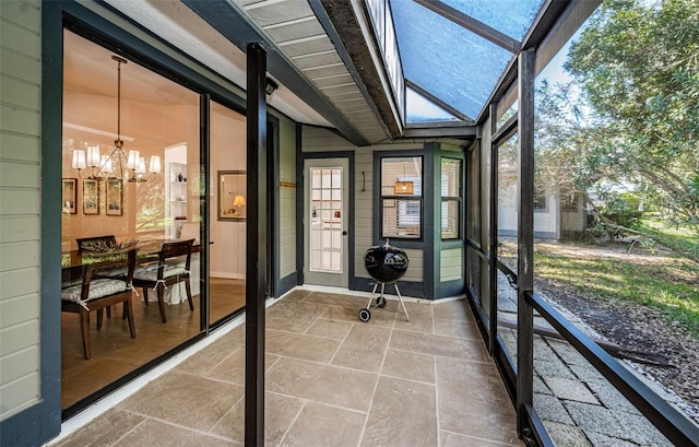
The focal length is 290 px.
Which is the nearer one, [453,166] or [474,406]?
[474,406]

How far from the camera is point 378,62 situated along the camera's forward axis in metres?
2.22

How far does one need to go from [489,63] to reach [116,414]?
12.6ft

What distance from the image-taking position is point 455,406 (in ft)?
6.82

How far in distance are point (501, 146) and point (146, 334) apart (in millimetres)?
3835

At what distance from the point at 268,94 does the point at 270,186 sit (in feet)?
6.79

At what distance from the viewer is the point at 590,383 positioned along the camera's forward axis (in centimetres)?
158

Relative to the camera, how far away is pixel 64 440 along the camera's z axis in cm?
171

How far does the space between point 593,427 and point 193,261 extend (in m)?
3.63

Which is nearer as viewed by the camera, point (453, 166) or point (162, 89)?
point (162, 89)

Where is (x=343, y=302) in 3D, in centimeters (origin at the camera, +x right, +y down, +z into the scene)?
(-9, 117, 431)

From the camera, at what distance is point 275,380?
235 cm

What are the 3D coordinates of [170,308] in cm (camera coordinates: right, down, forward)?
(-211, 101, 343)

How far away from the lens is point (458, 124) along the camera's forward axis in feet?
13.0

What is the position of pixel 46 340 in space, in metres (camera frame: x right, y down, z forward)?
(-1.75, 0.68, 1.68)

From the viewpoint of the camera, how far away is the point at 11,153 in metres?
1.52

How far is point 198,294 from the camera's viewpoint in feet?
11.1

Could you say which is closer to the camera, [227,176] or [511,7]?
[511,7]

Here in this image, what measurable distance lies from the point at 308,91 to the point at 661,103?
7.07 ft

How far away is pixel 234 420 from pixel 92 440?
79 centimetres

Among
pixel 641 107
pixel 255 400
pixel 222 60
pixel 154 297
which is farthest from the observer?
pixel 154 297

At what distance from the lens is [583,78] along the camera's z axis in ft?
4.28

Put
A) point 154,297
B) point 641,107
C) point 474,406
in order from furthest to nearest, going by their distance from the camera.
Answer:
point 154,297 > point 474,406 > point 641,107
